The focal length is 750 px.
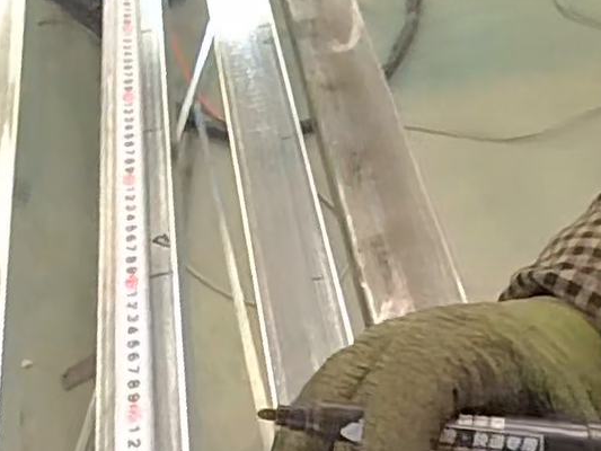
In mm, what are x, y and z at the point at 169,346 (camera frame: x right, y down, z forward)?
(-90, 82, 527)

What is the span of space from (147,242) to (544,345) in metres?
0.35

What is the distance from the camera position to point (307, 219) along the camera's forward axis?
57.3cm

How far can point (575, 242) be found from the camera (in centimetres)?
35.0

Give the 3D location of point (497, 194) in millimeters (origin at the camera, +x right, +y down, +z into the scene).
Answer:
(429, -69, 1643)

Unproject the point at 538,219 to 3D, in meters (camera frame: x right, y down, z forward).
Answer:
(0.511, -0.015, 1.628)

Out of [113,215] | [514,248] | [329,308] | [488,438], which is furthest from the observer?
[514,248]

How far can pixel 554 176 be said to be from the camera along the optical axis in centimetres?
166.2

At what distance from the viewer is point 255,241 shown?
0.55 m

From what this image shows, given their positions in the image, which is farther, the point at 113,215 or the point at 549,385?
the point at 113,215

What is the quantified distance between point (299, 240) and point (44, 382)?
109.6 centimetres

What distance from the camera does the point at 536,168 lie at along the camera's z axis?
65.71 inches

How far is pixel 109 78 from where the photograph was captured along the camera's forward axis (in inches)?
27.51

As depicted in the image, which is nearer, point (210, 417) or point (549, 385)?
point (549, 385)

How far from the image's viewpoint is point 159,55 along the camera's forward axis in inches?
28.36

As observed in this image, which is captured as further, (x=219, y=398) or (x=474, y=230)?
(x=474, y=230)

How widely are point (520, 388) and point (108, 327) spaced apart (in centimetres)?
32.8

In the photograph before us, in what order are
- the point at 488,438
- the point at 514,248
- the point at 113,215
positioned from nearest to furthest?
the point at 488,438
the point at 113,215
the point at 514,248

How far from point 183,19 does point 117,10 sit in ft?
3.90

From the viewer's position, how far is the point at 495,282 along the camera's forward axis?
1575 mm

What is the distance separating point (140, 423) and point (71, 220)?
4.232 feet

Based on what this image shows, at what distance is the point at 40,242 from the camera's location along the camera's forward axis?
1.61 metres

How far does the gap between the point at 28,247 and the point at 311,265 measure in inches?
47.27
